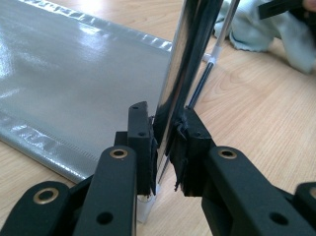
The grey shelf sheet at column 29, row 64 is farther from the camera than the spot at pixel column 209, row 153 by 16.1 centimetres.
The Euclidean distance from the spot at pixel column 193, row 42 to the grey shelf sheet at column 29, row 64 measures 23.7 centimetres.
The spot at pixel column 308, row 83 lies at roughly 35.0 centimetres from the camera.
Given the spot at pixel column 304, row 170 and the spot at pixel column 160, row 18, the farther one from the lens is the spot at pixel column 160, row 18.
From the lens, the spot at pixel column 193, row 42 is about 7.2 centimetres away.
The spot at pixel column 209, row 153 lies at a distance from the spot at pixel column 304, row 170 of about 17.8 centimetres.
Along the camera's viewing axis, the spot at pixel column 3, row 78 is 21.2 centimetres out.
